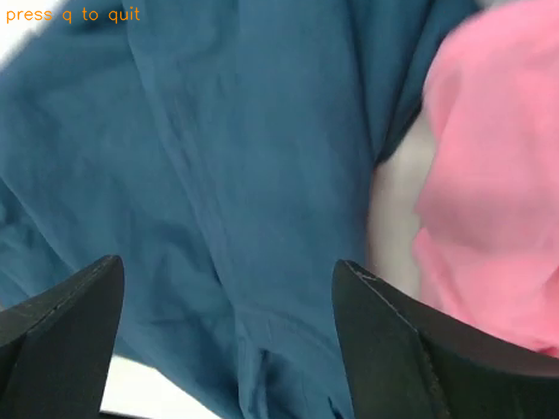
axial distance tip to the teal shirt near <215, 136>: 13.3 cm
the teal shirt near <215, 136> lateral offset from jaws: Left 1.0 cm
